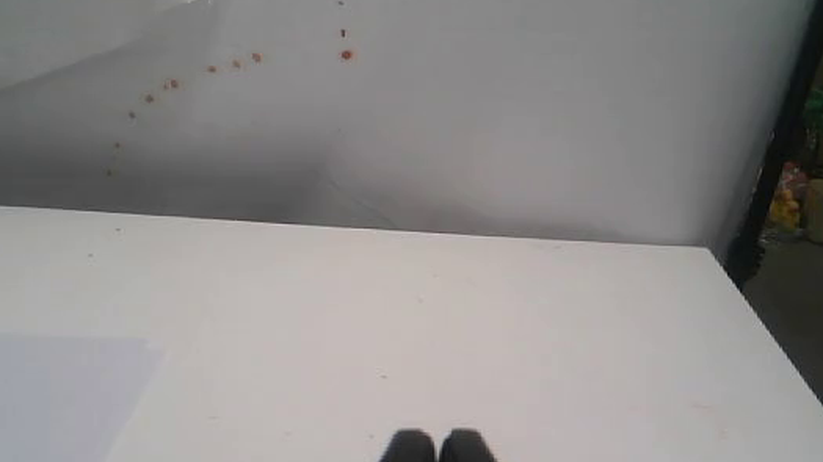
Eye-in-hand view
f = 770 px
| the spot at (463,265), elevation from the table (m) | 0.000 |
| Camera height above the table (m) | 0.300 |
